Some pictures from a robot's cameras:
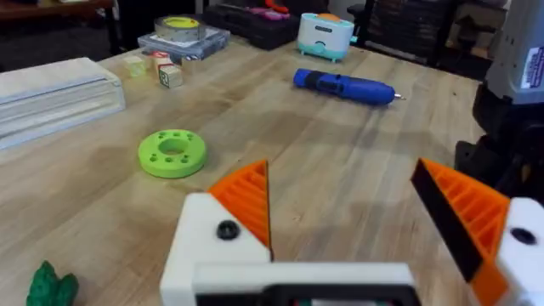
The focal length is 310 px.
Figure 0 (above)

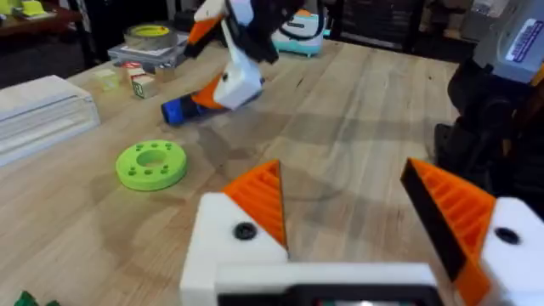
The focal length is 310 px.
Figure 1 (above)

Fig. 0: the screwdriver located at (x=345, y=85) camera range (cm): 61
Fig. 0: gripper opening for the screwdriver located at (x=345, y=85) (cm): 5
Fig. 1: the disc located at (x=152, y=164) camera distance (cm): 42
